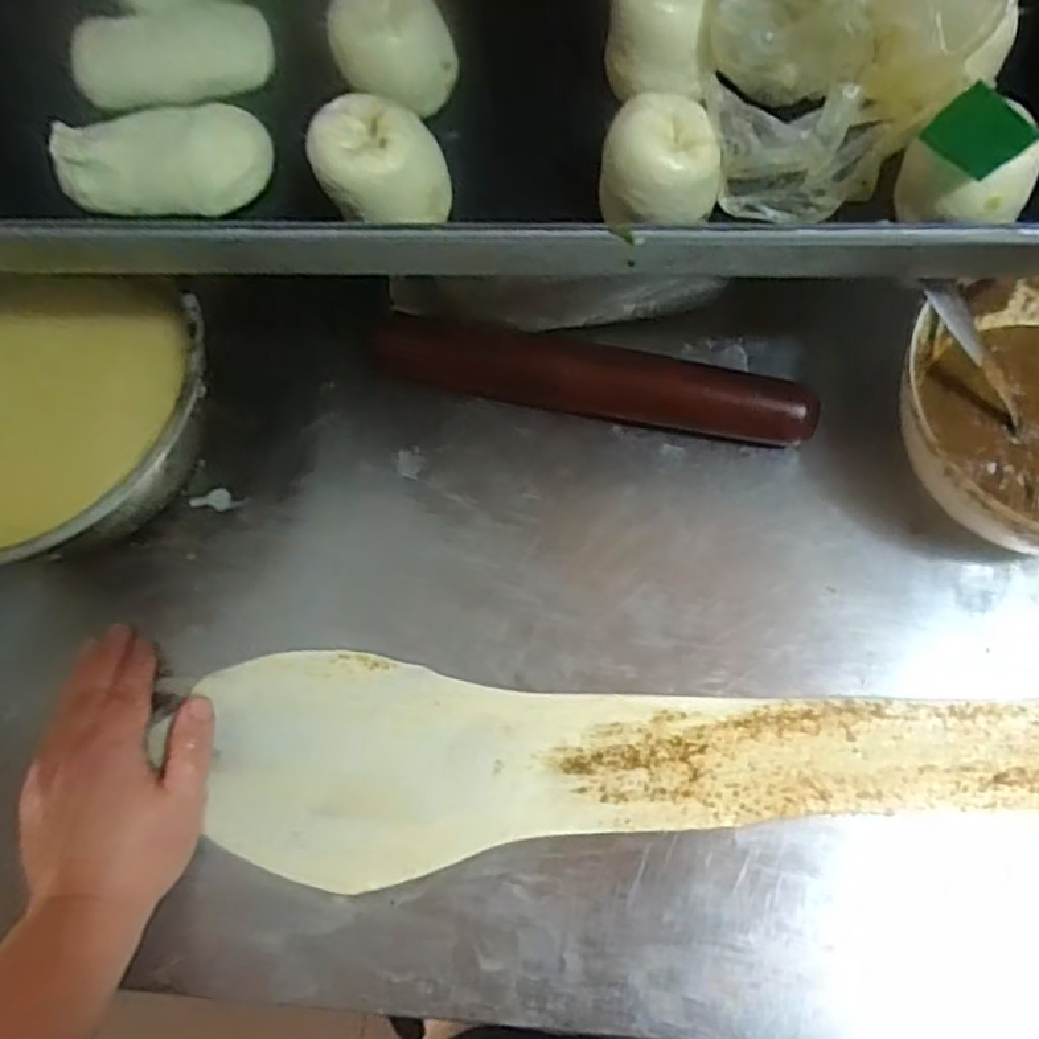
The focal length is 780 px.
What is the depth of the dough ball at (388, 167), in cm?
37.9
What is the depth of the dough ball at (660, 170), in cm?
37.2
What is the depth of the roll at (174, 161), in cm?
39.4
